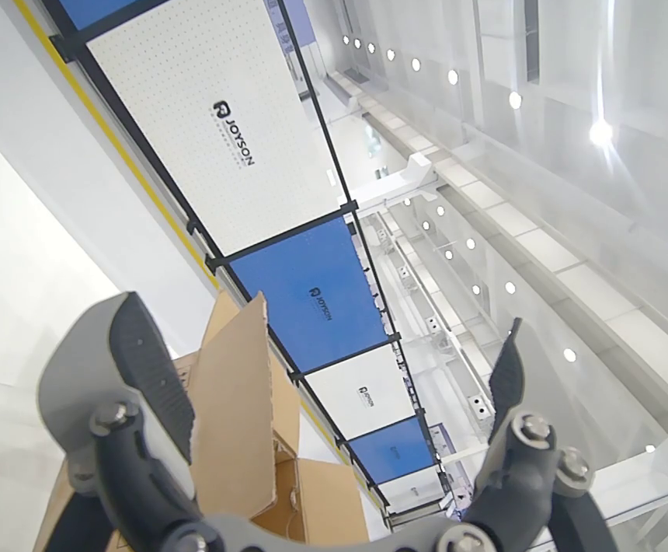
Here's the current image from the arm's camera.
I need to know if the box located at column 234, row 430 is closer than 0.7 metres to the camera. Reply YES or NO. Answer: YES
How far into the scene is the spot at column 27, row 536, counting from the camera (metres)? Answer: 0.307 metres
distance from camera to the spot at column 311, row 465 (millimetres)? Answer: 623 millimetres
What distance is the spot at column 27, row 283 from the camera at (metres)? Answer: 0.430 metres
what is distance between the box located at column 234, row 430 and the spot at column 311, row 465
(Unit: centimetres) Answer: 38.0 centimetres
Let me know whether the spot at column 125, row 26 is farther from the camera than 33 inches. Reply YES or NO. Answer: YES
